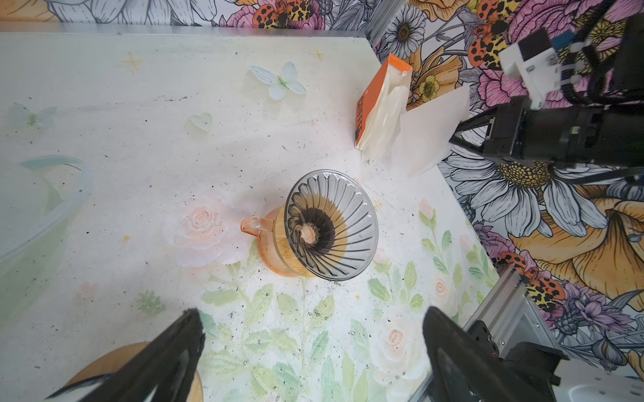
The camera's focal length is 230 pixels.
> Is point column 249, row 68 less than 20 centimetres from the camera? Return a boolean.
false
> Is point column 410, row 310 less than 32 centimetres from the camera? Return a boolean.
false
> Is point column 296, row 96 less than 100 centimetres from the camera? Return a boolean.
true
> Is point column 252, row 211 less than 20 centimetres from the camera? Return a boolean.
false
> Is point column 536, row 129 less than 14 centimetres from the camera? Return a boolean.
false
